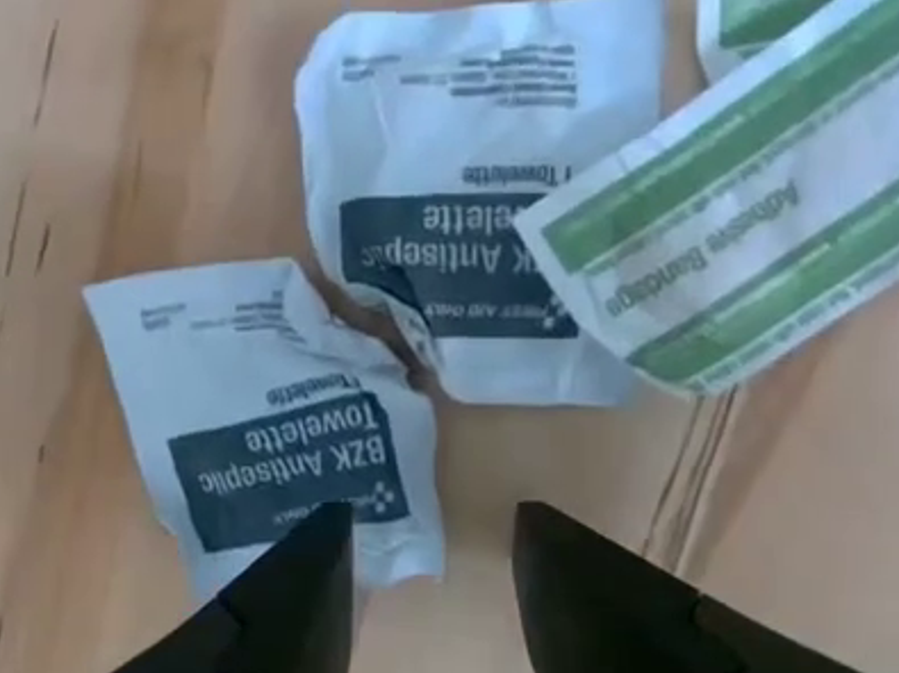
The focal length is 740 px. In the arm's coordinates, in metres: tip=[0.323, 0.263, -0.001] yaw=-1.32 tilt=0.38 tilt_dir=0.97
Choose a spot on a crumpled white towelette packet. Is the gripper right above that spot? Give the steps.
Crumpled white towelette packet: pixel (276, 449)
Spot straight below the gripper: (441, 527)
Gap right in the image ≈ -0.025 m
Gap up in the image ≈ 0.012 m
Image right, in the arm's axes = (cos(yaw), sin(yaw)) = (cos(-1.32), sin(-1.32)) = (0.248, -0.969)
Image up, in the arm's axes = (-sin(yaw), cos(yaw)) = (0.969, 0.248)
Move = gap right × image right + gap up × image up = -0.025 × (0.248, -0.969) + 0.012 × (0.969, 0.248) = (0.005, 0.027) m
Target = tip + move = (0.323, 0.263) + (0.005, 0.027) = (0.328, 0.290) m
Length of the move = √(0.005² + 0.027²) = 0.027 m
Lined up (within 0.02 m)? 0.027 ≥ 0.02, so no
